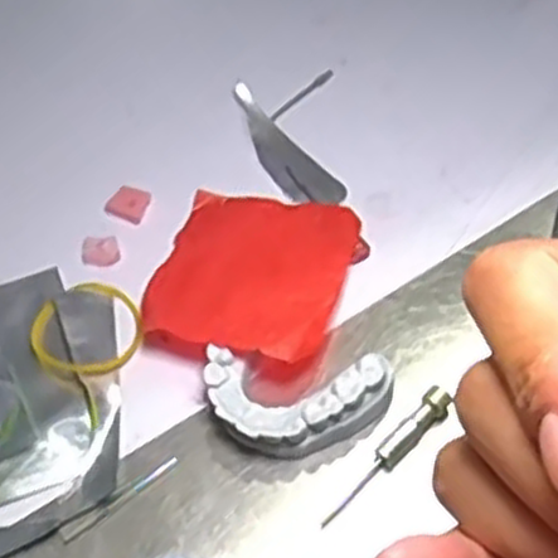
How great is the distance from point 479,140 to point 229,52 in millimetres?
127

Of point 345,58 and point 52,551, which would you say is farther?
point 345,58

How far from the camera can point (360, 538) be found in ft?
0.959

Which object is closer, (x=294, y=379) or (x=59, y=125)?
(x=294, y=379)

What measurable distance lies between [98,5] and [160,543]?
286 millimetres

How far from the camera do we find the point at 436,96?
42.2 centimetres

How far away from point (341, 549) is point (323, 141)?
182 millimetres

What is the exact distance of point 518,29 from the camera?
0.446 m

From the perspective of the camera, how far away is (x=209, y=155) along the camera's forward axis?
0.399 meters

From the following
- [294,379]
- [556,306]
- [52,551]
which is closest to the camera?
[556,306]

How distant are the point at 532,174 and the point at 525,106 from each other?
0.143 ft

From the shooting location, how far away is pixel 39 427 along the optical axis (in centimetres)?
32.5

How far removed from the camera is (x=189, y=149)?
1.323 feet

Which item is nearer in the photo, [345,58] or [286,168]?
[286,168]

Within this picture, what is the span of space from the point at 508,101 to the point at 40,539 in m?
0.269

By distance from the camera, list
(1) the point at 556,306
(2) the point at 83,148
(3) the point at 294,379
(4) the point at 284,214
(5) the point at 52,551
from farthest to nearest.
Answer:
1. (2) the point at 83,148
2. (4) the point at 284,214
3. (3) the point at 294,379
4. (5) the point at 52,551
5. (1) the point at 556,306

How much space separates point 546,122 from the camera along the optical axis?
40.2 centimetres

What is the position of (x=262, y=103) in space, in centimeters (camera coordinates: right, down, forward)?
(-0.7, -7.9, 41.5)

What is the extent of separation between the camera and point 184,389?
333 mm

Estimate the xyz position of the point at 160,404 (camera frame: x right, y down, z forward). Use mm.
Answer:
(-42, 45, 331)

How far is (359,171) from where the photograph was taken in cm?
39.1

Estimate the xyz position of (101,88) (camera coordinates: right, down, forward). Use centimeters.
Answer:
(-8.3, -8.9, 43.0)

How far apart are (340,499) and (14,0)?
315 mm
